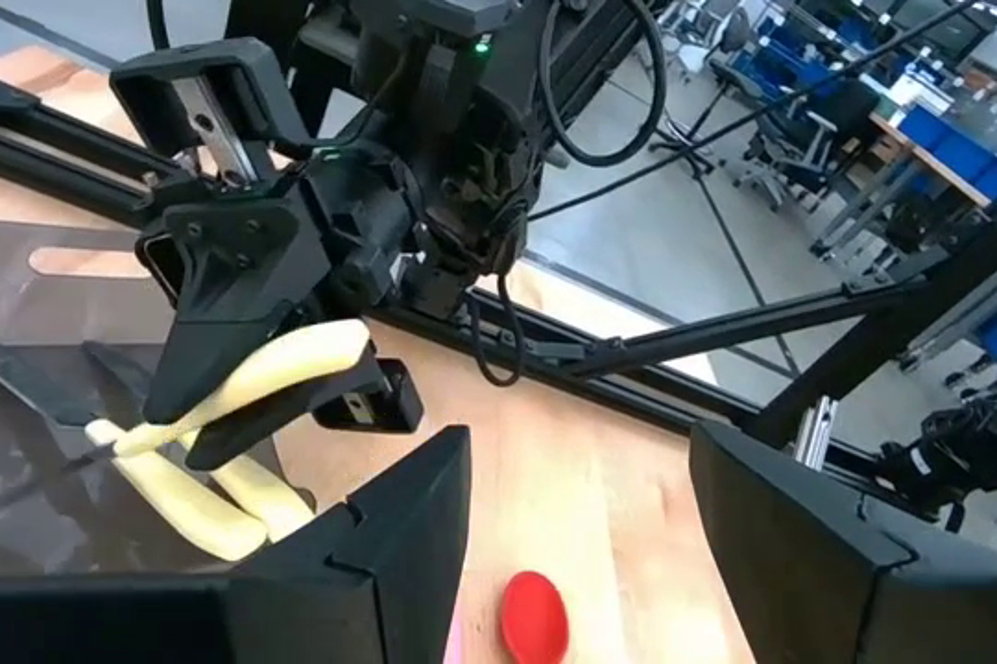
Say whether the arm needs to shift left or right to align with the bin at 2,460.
left
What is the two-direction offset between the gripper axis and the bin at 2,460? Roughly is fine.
0.26 metres left / 0.10 metres down
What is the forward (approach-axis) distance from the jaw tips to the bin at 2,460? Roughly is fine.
0.15 metres
